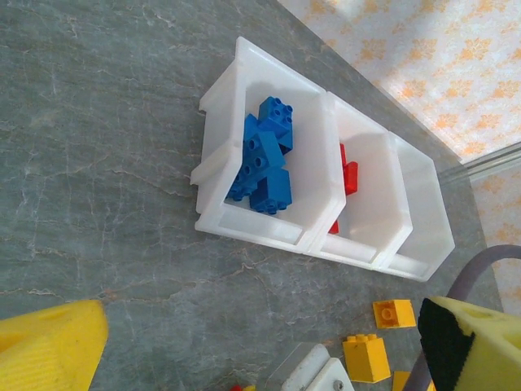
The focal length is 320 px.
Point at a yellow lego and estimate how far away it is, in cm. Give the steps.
Location: (364, 350)
Edge pixels: (346, 362), (386, 354)
Apparent size = √((386 - 346)² + (362 - 354)²) = 41 px
Physical size ≈ 4.3 cm
Distance = focal length × physical size / apparent size = 320 × 4.3 / 41 = 33.6 cm
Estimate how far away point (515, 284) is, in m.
0.697
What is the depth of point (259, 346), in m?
0.291
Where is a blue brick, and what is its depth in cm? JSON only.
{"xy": [275, 118], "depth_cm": 33.3}
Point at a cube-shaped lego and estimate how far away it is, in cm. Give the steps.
Location: (393, 314)
Edge pixels: (374, 315), (414, 312)
Apparent size = √((414 - 374)² + (315 - 312)²) = 40 px
Physical size ≈ 4.9 cm
Distance = focal length × physical size / apparent size = 320 × 4.9 / 40 = 39.2 cm
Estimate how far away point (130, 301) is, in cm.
23.9
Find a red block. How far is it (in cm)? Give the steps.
Location: (352, 169)
Edge pixels: (350, 162), (350, 194)
Apparent size = 194 - 162 = 32 px
Physical size ≈ 4.4 cm
Distance = focal length × physical size / apparent size = 320 × 4.4 / 32 = 44.0 cm
